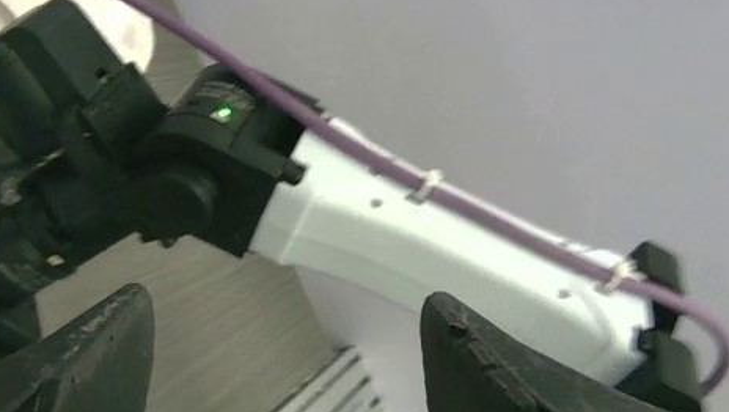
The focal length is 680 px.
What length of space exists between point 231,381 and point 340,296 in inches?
8.13

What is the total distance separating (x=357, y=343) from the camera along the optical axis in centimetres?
86.4

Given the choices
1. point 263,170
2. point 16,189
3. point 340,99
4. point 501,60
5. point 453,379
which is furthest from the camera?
point 340,99

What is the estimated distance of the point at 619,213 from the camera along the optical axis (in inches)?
26.05

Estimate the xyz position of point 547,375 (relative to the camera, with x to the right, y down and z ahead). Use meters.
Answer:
(0.025, 0.023, 0.095)

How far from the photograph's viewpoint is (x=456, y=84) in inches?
27.47

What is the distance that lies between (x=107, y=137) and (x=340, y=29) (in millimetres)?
479

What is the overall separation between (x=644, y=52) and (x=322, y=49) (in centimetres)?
32.2

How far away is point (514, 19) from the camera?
2.158 ft

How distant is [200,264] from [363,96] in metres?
0.25

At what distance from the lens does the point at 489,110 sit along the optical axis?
0.69m

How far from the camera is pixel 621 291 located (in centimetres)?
32.4

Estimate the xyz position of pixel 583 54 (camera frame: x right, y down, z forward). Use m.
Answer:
(0.196, -0.137, 0.639)

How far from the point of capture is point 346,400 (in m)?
0.81

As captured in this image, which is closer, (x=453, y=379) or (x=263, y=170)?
(x=453, y=379)

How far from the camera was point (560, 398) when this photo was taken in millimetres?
86

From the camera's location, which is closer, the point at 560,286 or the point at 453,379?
the point at 453,379

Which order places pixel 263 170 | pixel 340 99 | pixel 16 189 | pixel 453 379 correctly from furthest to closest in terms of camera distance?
pixel 340 99
pixel 16 189
pixel 263 170
pixel 453 379

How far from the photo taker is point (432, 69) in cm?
70.6

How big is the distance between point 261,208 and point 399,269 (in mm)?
68

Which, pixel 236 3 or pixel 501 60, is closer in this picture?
pixel 501 60

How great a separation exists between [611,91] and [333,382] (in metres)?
0.44

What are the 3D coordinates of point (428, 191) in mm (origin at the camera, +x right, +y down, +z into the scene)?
(28, -7, 312)
